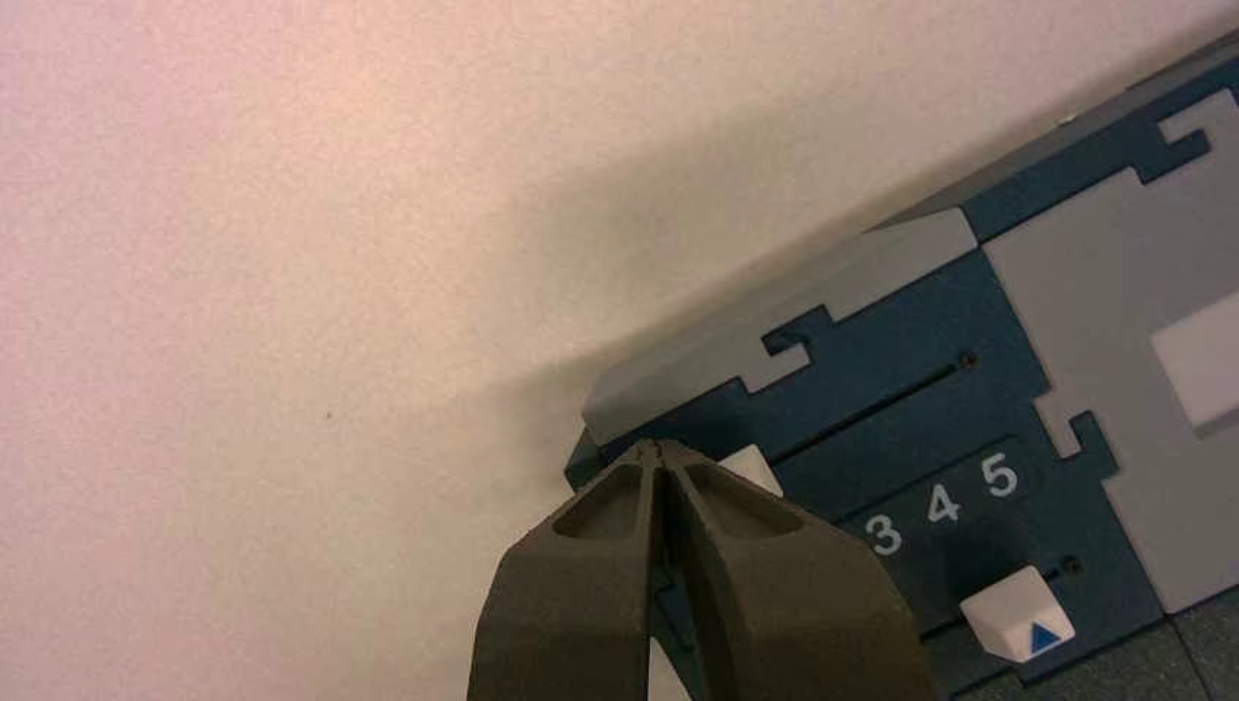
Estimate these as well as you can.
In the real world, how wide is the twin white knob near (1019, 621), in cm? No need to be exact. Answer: 2 cm.
